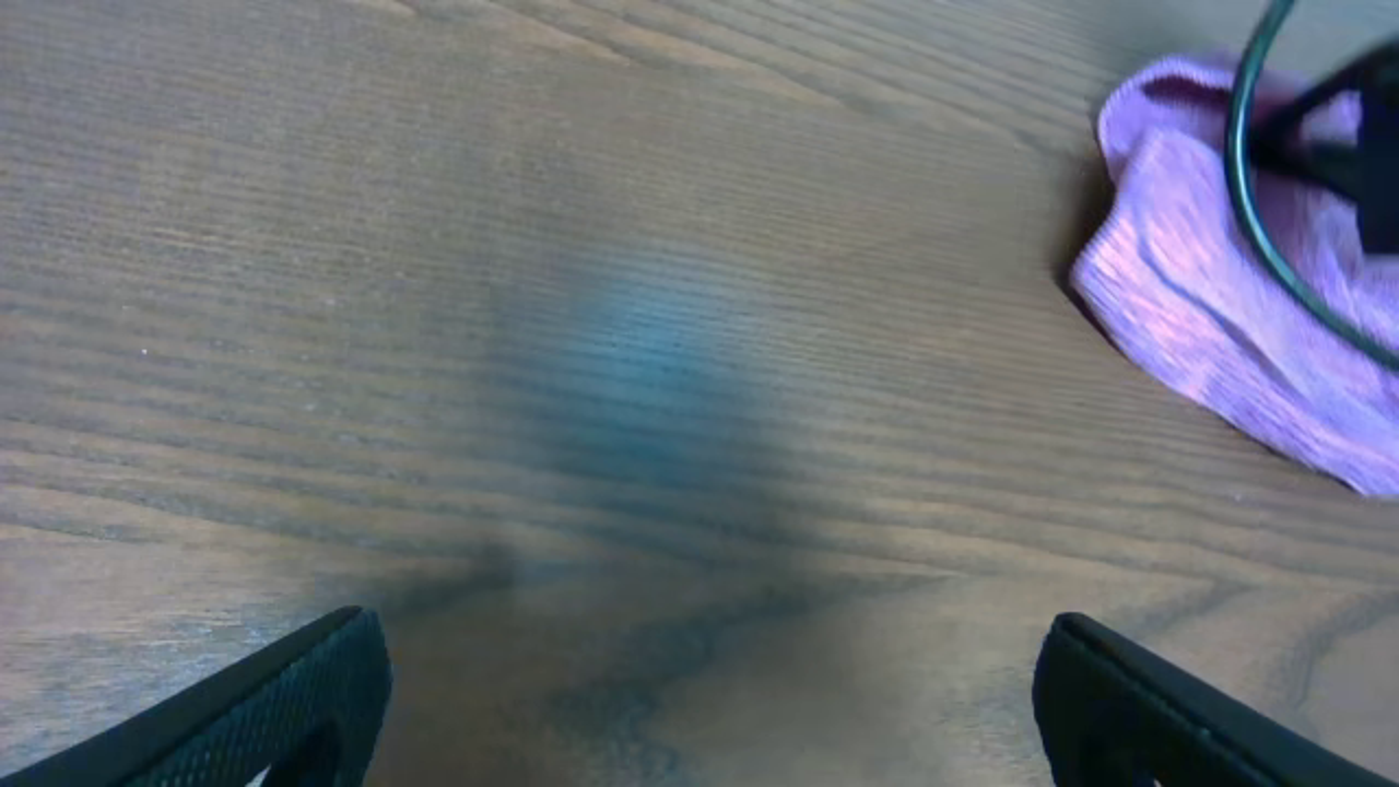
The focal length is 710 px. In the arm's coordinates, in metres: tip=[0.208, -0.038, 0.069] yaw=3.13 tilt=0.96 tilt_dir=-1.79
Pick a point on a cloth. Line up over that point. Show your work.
Cloth: pixel (1192, 307)
Spot straight below the gripper: (600, 692)
Offset right in the picture: about 0.206 m
Offset up in the picture: about 0.136 m
Picture right, in the arm's axes = (cos(yaw), sin(yaw)) = (cos(3.13), sin(3.13)) = (-1.000, 0.012)
Picture up, in the arm's axes = (-sin(yaw), cos(yaw)) = (-0.012, -1.000)
Move = offset right * picture right + offset up * picture up = 0.206 * (-1.000, 0.012) + 0.136 * (-0.012, -1.000) = (-0.208, -0.134) m
New position = tip + move = (0.208, -0.038) + (-0.208, -0.134) = (0.000, -0.172) m
Distance to move = sqrt((-0.208)^2 + (-0.134)^2) = 0.247 m
Lined up before moving (within 0.02 m)? 0.247 >= 0.02, so no
